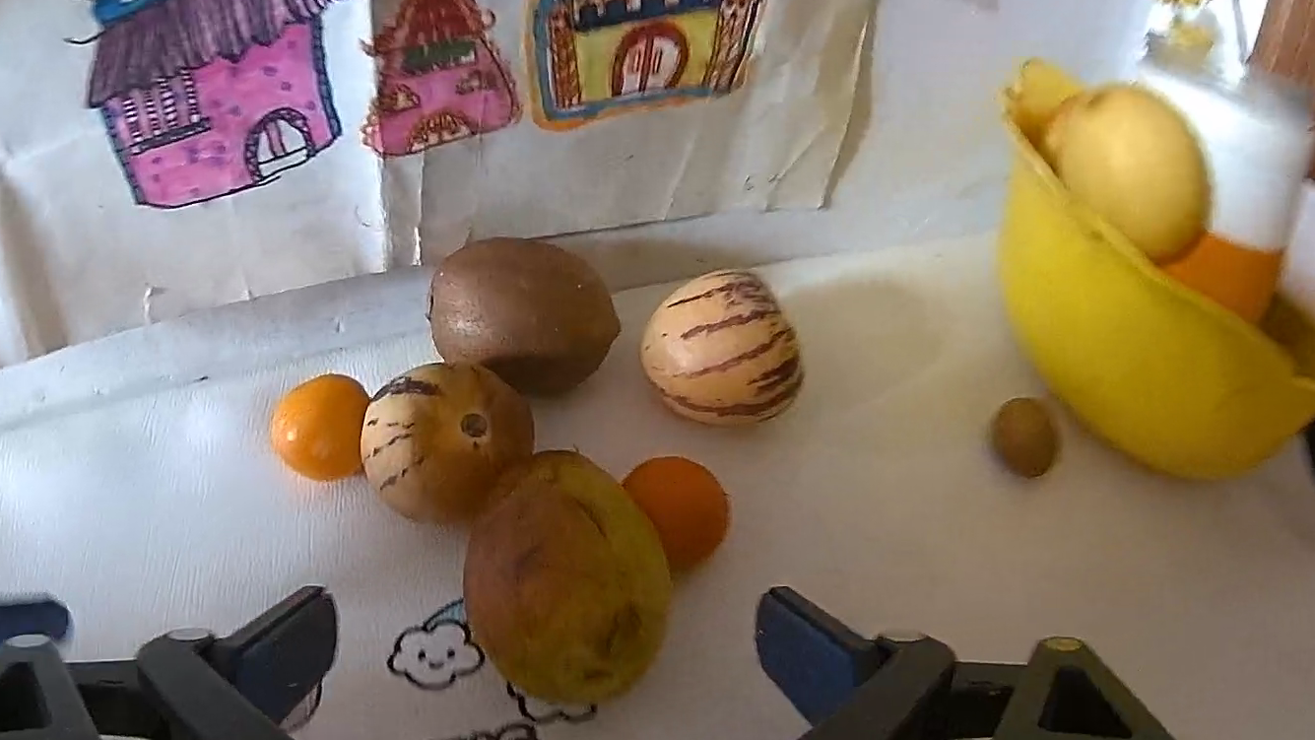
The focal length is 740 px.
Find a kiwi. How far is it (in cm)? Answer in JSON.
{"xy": [525, 315], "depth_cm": 23.3}
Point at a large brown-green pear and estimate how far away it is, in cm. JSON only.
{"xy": [566, 579], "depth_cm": 15.9}
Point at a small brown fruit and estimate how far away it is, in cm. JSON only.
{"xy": [1024, 437], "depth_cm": 22.7}
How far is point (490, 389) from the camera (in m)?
0.212
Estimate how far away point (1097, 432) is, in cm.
23.3
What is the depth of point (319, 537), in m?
0.221
